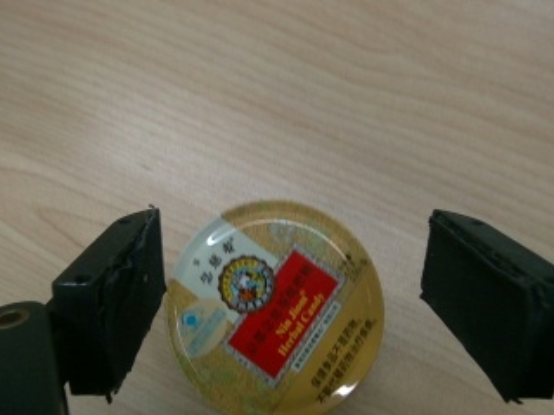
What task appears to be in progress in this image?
The gripper appears to be positioned to grasp the candy tin.
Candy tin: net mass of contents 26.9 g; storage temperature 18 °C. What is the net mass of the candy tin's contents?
The net mass of the contents is 26.9 g.
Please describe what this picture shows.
The picture shows a round, gold-coloured tin of Nin Jiom Herbal Candy resting on a light wood-grain surface, with the black fingers of a gripper on either side of it.
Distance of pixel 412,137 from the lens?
0.17m
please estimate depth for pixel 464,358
0.15m
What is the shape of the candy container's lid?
The lid is round.
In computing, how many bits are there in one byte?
Eight bits
